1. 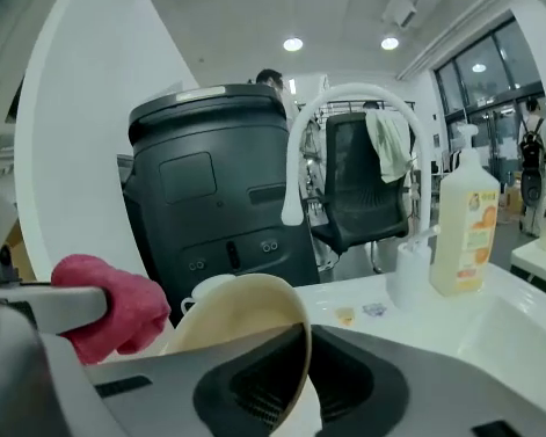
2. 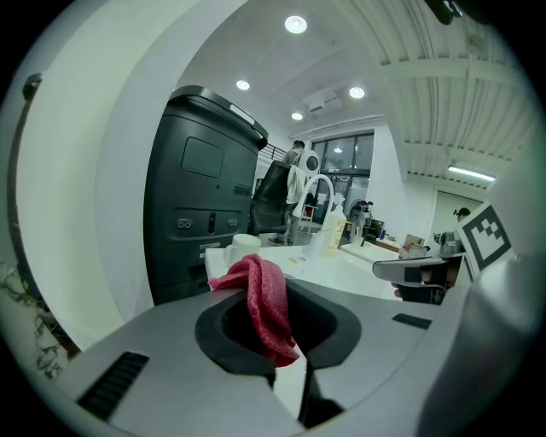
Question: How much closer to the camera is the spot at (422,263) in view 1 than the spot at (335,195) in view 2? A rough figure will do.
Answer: 5359 mm

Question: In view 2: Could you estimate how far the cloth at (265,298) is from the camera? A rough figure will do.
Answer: 77 mm

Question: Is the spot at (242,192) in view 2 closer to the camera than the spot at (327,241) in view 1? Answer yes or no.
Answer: yes

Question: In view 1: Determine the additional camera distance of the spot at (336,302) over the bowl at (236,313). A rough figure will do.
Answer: 165 mm

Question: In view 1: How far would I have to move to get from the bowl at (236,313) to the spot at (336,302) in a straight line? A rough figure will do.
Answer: 241 mm

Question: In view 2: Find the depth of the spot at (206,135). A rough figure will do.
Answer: 402 mm

